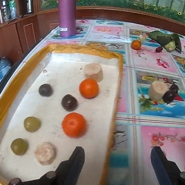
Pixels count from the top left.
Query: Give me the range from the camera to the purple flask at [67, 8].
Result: 0.378 m
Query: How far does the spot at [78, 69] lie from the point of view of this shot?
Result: 0.295 m
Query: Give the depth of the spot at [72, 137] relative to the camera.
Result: 0.183 m
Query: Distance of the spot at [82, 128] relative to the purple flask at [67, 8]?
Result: 0.404 m
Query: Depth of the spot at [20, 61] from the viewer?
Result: 0.340 m
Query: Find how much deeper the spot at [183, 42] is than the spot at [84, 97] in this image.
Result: 0.220 m
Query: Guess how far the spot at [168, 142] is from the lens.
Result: 0.170 m
